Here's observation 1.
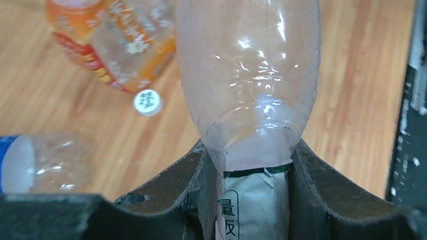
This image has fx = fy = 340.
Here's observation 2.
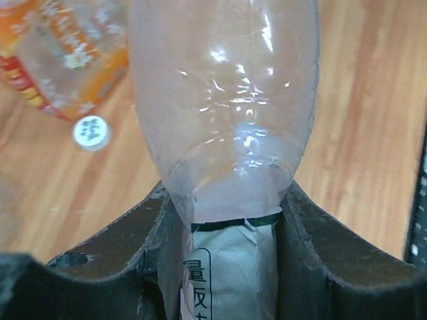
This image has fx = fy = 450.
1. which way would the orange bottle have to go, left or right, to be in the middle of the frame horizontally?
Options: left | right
right
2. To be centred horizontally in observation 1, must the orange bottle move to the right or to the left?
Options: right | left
right
